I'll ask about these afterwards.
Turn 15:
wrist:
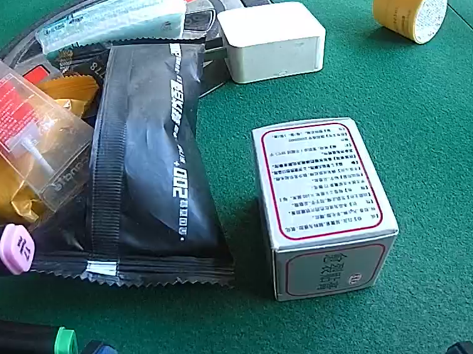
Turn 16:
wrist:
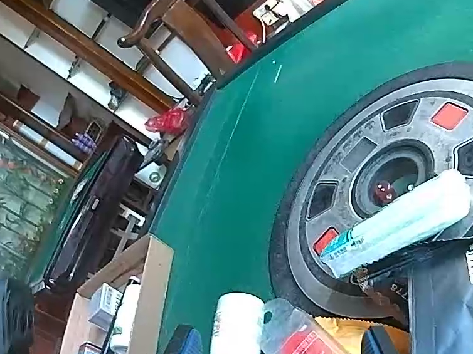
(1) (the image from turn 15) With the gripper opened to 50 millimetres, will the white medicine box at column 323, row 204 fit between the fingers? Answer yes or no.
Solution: Yes
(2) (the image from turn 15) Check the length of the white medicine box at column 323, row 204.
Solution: close to 56 millimetres
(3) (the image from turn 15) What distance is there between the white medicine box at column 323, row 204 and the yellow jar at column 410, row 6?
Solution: The distance is about 160 millimetres.
